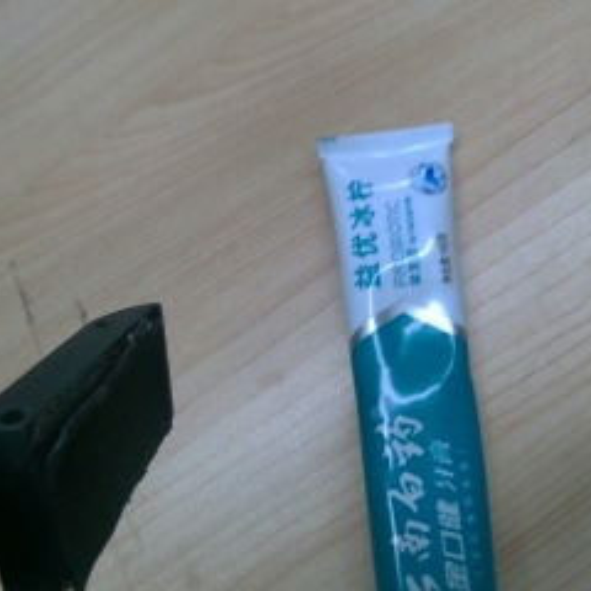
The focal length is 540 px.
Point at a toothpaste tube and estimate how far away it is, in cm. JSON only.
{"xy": [385, 166], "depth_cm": 17.6}
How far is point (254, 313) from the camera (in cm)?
18.7
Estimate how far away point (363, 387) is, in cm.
15.4
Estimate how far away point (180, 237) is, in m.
0.200
